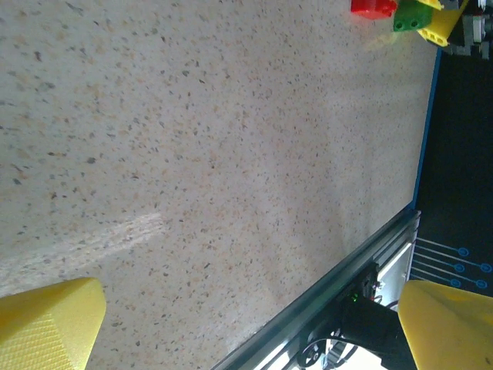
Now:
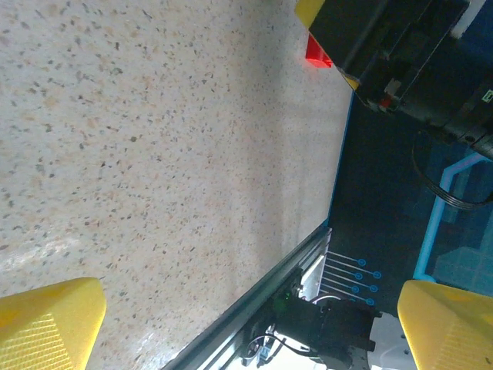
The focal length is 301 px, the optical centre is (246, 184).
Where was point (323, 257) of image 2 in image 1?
[411, 244]
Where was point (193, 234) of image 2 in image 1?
[205, 250]
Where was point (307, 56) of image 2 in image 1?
[354, 8]
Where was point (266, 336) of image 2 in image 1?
[331, 340]
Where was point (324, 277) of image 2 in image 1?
[414, 268]
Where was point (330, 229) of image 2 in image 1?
[419, 212]
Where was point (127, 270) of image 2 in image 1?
[117, 300]
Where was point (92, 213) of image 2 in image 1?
[53, 250]
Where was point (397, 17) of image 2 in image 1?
out of view
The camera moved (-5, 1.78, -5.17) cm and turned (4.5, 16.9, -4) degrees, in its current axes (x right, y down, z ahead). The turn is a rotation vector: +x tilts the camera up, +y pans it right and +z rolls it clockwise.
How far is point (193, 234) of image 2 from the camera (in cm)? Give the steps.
Same point in image 1: (205, 250)
Lens distortion: small
Without the rotation = (205, 250) rotated by (-4.5, -16.9, 4) degrees = (100, 276)
Shift in x = 100 - 193 = -93 px
Pixels from centre = 100 - 246 = -146 px
Depth = (focal length · move right - pixels from centre · move ahead) / shift = (301 · (-5) - (-146) · (-5.17)) / (-93) = (-1505 - 754.82) / (-93) = -2259.82 / (-93) = 24.3 cm
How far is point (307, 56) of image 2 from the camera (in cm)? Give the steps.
Same point in image 1: (354, 8)
Lens distortion: small
Without the rotation = (354, 8) rotated by (-4.5, -16.9, 4) degrees = (269, 52)
Shift in x = 269 - 307 = -38 px
Pixels from centre = 269 - 246 = 23 px
Depth = (focal length · move right - pixels from centre · move ahead) / shift = (301 · (-5) - 23 · (-5.17)) / (-38) = (-1505 - (-118.91)) / (-38) = -1386.09 / (-38) = 36.5 cm
